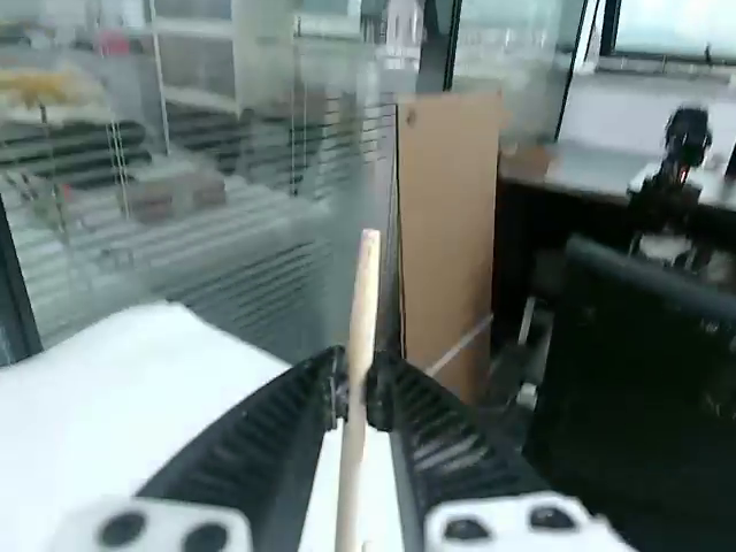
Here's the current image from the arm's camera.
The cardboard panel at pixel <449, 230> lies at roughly 1.47 meters from the camera.
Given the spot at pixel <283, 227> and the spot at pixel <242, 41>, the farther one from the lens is the spot at pixel <283, 227>.
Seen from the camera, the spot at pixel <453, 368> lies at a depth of 1.68 meters.
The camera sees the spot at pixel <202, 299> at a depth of 0.87 meters.
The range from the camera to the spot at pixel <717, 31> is 1.99 meters.
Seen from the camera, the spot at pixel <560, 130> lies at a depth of 2.35 meters.
